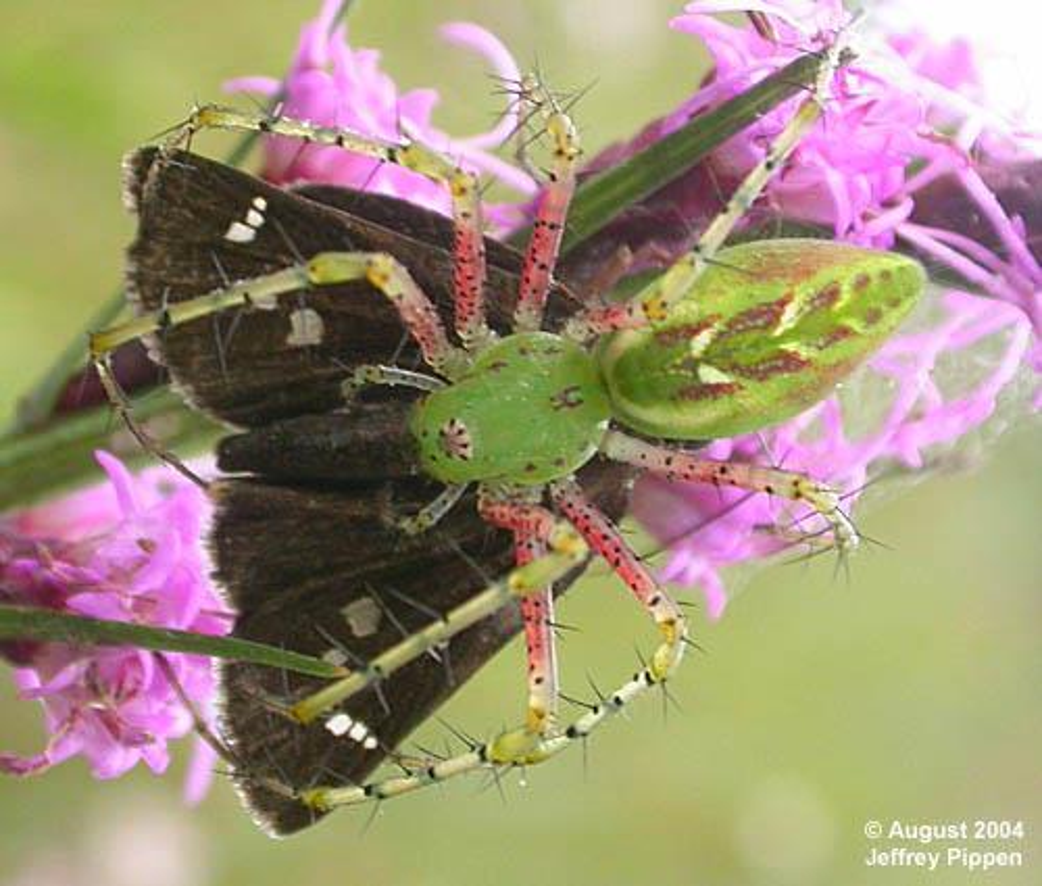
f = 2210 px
> How wide is the green lynx spider from the gripper's point of view? No need to be exact.
around 3 cm
> distance camera the green lynx spider
No need to be exact.
around 9 cm
> Could you estimate how far the dark brown moth is from the camera? No need to be exact.
around 8 cm
